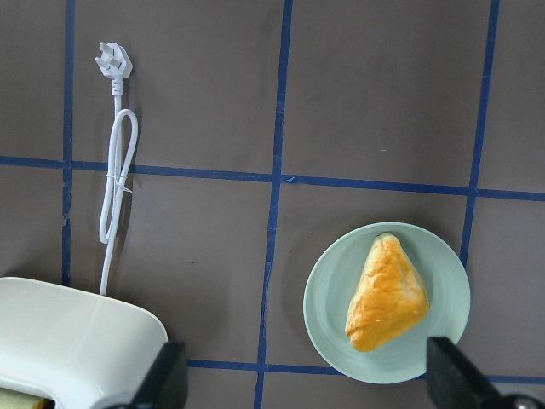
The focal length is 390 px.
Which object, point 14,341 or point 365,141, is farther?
point 365,141

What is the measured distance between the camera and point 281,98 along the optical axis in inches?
17.96

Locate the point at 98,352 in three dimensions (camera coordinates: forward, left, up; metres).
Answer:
(0.368, 0.168, -0.141)

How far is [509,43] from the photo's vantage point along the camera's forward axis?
1.489ft

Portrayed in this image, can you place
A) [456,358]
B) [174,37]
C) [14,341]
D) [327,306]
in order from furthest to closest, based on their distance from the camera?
1. [327,306]
2. [174,37]
3. [14,341]
4. [456,358]

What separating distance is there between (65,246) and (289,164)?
0.29m

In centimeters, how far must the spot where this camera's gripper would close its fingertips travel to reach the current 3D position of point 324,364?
37.1

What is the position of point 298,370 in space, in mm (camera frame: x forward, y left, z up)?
(498, -26, -213)

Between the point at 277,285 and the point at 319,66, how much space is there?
26.4 centimetres

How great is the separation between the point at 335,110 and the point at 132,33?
246 millimetres

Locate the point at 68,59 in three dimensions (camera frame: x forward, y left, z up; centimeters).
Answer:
(44.6, 23.8, 16.2)

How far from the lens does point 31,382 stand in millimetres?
323

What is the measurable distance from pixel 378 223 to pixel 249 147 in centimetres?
17.5

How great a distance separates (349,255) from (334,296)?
0.180 ft

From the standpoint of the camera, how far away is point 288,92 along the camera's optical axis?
17.93 inches

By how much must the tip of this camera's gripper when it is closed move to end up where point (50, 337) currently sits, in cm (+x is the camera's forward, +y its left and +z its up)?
(20.8, 22.4, -6.8)

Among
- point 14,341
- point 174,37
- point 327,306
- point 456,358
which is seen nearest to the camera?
point 456,358

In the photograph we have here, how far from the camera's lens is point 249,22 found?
1.459 feet

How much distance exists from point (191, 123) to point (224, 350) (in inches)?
11.10

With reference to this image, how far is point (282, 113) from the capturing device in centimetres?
45.8

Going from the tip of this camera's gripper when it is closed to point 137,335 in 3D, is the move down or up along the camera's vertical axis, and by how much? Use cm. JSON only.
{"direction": "down", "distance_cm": 8.1}

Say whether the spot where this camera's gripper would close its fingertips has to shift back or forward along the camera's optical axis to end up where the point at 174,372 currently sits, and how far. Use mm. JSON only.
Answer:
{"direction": "back", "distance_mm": 32}

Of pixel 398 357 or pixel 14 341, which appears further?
pixel 398 357

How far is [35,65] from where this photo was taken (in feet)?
1.46

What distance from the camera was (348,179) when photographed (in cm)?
47.0

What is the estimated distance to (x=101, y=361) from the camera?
1.176ft

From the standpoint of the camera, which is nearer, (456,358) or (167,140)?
(456,358)
